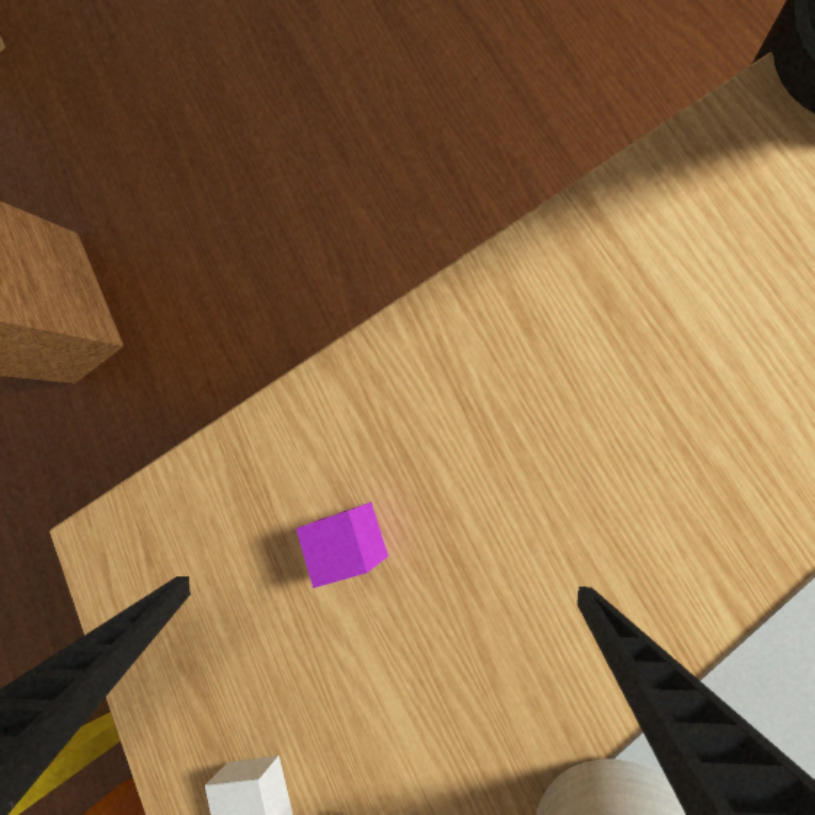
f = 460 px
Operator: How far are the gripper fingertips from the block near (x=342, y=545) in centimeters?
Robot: 12.0
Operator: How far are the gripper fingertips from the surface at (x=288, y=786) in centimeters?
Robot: 23.7
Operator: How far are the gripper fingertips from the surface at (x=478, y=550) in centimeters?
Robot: 13.6
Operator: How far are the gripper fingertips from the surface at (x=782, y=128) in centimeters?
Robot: 26.3
